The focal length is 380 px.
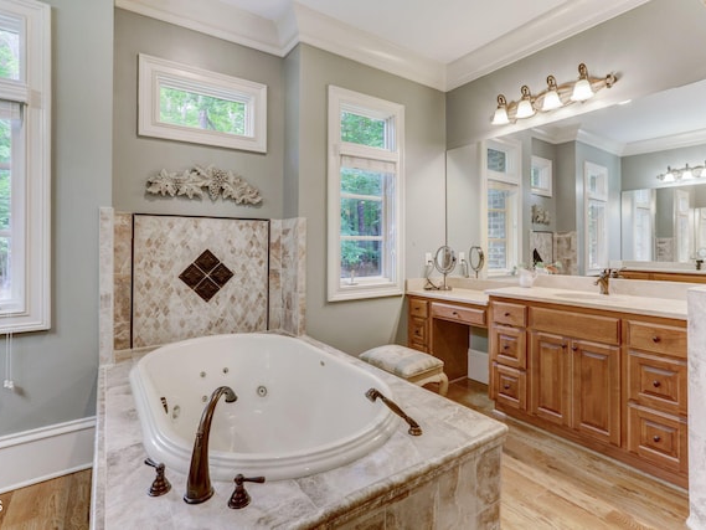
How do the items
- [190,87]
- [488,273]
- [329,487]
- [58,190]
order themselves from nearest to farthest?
[329,487] < [58,190] < [190,87] < [488,273]

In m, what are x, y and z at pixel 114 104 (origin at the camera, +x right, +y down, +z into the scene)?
(-1.51, -1.01, 2.40)

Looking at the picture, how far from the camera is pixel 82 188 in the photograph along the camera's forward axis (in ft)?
7.06

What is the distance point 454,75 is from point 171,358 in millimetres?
3341

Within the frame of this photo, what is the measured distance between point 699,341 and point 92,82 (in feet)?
11.2

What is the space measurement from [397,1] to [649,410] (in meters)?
2.94

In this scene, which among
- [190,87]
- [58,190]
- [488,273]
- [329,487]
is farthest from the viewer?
[488,273]

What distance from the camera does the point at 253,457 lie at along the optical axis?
1.15m

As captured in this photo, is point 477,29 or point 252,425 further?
point 477,29

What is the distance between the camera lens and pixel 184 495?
105 centimetres

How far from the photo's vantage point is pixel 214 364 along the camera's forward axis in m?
2.44

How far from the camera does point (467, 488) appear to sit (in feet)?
4.18

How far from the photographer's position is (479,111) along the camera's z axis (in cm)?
336

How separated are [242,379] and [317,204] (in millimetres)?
1381

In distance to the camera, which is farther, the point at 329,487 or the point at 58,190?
the point at 58,190

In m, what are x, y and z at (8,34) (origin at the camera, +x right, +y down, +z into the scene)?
(-1.86, -1.25, 2.06)

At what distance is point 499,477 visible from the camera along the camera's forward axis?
1.37 m

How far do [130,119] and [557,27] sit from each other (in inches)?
119

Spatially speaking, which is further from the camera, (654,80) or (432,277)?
(432,277)

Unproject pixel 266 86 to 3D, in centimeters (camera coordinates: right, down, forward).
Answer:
(-68, -140, 295)

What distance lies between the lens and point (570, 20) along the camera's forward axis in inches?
102

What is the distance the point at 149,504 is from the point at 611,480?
87.5 inches

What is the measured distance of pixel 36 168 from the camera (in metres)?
2.03
